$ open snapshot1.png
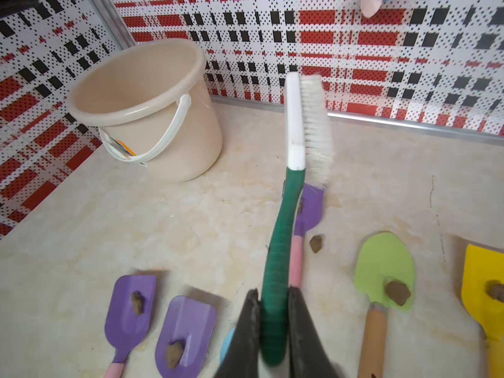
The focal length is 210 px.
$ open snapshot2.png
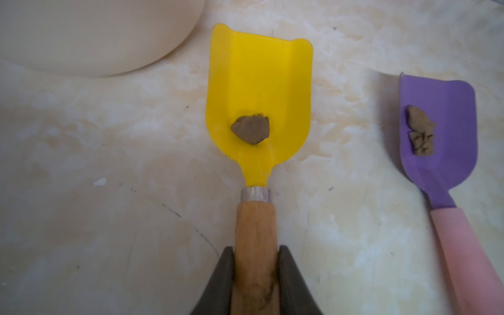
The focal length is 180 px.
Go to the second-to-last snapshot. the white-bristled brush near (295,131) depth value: 4.8 in
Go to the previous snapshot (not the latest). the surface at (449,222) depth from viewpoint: 11.7 in
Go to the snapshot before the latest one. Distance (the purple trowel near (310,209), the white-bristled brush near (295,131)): 9.7 in
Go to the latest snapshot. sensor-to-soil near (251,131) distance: 4.6 in
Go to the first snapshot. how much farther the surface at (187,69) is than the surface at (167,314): 4.3 in
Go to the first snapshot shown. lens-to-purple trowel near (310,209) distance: 13.8 in
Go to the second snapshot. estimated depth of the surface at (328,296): 4.4 in
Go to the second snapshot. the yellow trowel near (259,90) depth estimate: 4.9 in
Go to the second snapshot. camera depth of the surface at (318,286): 4.5 in
